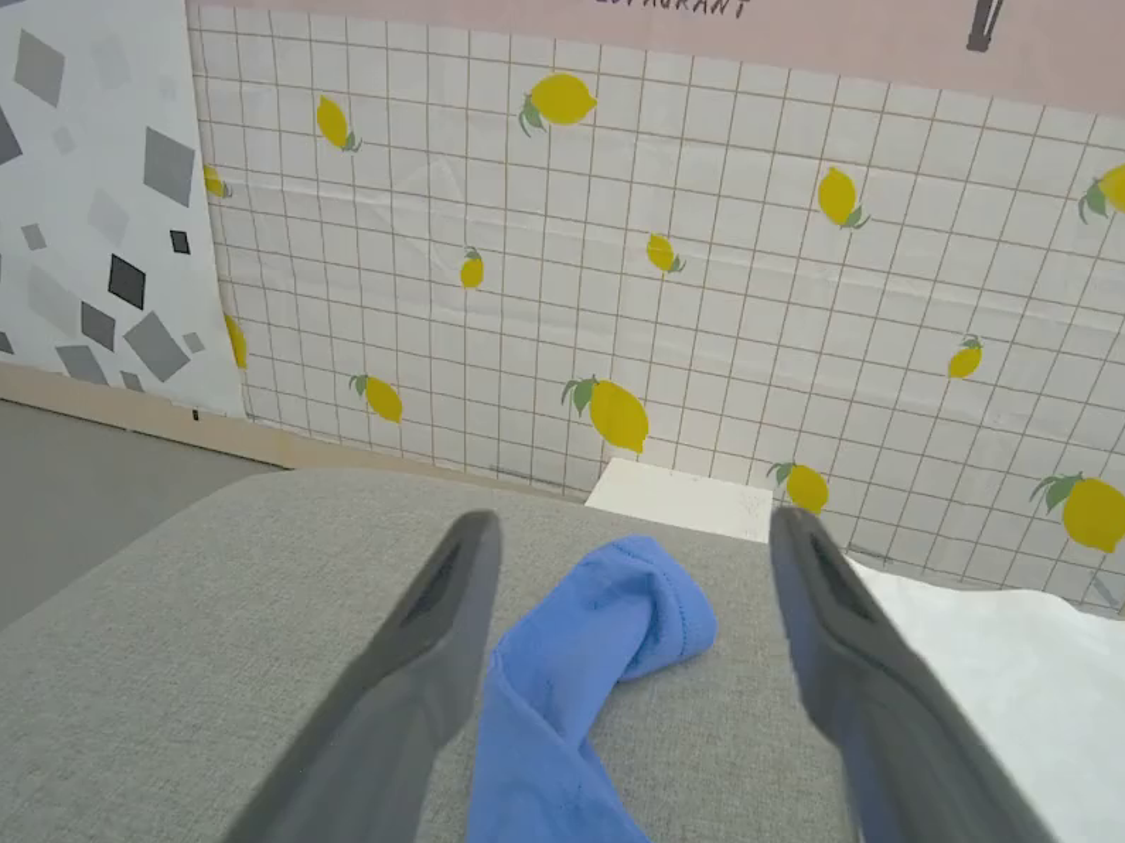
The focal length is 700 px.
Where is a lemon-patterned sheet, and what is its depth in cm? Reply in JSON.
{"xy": [897, 300], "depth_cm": 77.7}
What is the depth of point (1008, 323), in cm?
76.0
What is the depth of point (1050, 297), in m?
0.738
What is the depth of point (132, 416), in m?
1.144
